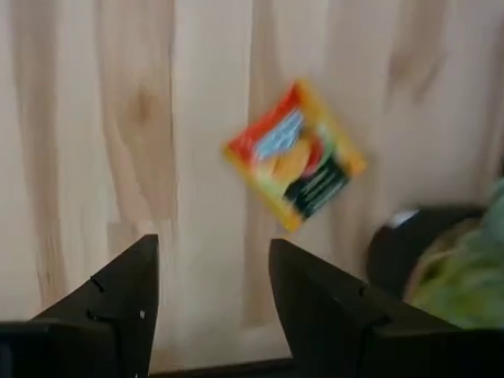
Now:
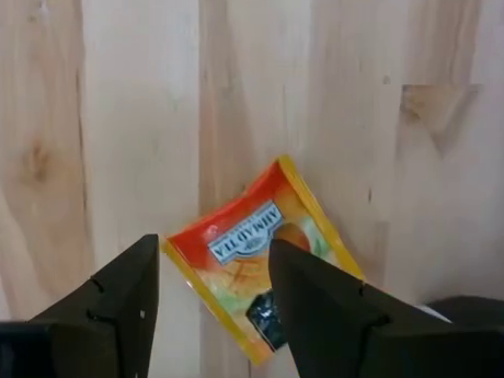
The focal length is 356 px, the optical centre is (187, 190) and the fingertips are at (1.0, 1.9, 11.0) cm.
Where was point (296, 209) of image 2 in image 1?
[313, 114]
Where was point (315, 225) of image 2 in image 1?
[327, 126]
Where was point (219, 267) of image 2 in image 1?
[263, 162]
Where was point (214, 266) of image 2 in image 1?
[259, 161]
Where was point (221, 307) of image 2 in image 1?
[264, 192]
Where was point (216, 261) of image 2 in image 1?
[261, 157]
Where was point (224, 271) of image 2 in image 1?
[266, 164]
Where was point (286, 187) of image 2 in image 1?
[306, 99]
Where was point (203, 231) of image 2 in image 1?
[251, 136]
